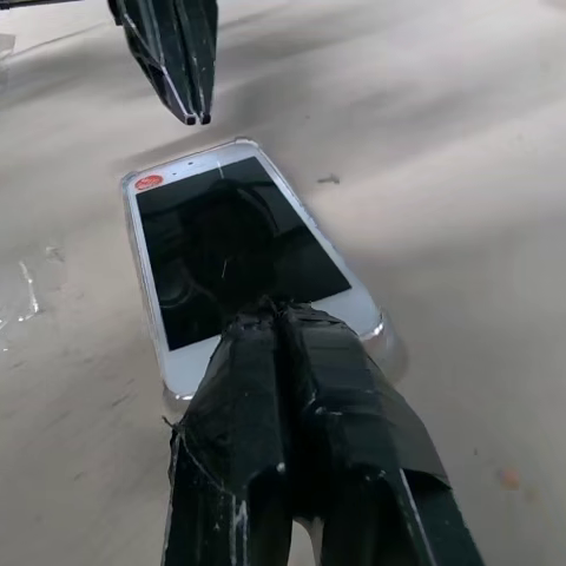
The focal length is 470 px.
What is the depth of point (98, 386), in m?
0.128
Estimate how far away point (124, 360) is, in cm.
13.2
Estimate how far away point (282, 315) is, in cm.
8.5
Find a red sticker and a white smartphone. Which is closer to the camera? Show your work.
Red sticker: pixel (150, 182), depth ≈ 18.0 cm
White smartphone: pixel (226, 238), depth ≈ 15.0 cm
Compare the depths: 15.0 < 18.0
Closer to the camera: white smartphone
